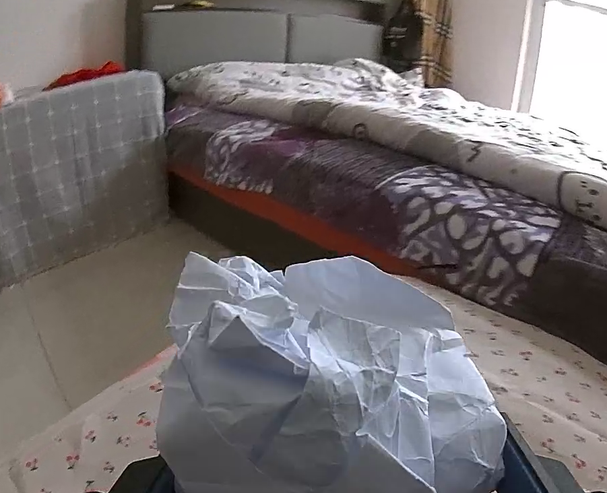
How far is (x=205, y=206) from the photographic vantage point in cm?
124.6

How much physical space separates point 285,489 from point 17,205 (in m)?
1.254

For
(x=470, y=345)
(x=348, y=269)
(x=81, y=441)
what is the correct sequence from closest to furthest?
(x=348, y=269), (x=81, y=441), (x=470, y=345)

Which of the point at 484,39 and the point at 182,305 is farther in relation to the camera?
the point at 484,39

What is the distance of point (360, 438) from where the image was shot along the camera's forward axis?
0.259ft

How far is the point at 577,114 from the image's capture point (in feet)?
6.841

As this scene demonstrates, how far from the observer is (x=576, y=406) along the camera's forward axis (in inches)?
13.37

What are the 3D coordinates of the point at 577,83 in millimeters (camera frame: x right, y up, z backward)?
(1623, 1091, -2027)

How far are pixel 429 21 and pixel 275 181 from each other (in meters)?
2.053

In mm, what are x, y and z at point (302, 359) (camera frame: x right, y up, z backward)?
(0, -24, -85)

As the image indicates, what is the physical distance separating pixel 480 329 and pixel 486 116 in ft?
3.893

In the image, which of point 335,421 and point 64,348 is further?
point 64,348

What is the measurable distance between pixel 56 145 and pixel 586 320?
4.268 feet

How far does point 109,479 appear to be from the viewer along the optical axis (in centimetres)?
28.4

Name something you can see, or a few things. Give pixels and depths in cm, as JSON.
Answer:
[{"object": "cherry-print cloth", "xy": [563, 405], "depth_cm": 34.1}, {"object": "grey checked cover", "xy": [73, 170], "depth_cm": 109.6}]

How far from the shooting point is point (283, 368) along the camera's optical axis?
8.4 centimetres

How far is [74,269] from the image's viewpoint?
1.127m

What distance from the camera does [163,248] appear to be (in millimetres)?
1239
